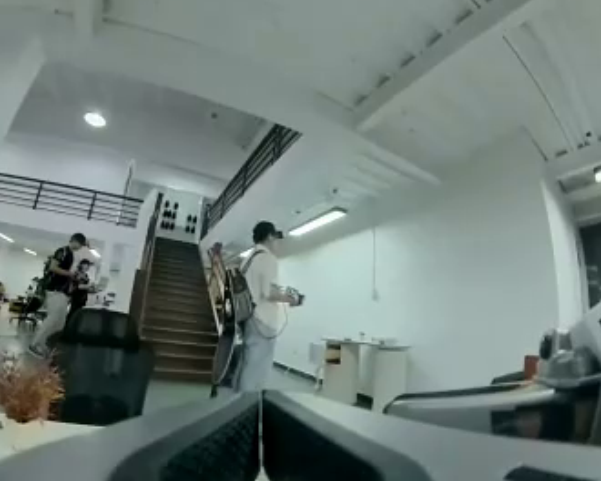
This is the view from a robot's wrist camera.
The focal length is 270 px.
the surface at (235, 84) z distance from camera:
1.77 metres.
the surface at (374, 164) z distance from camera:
3.11 metres.
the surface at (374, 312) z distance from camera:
3.43 metres.
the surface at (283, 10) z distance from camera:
1.44 metres.
